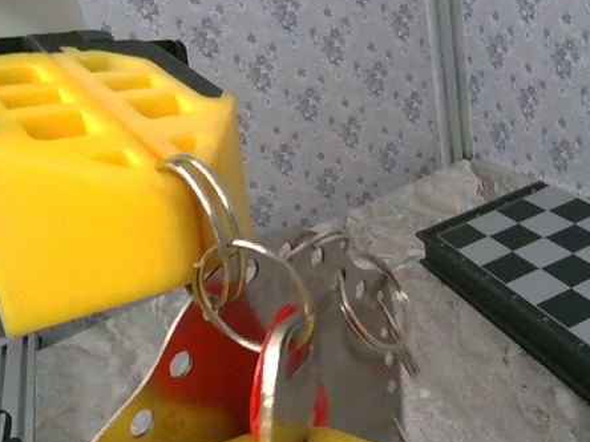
Taking 1 m as the threshold, is point (468, 347) beyond it from the camera?
No
Range to point (13, 76)?
0.100 m
Depth to point (273, 108), please.
0.756 m
For this image, determine the depth of point (383, 170).
0.873 m
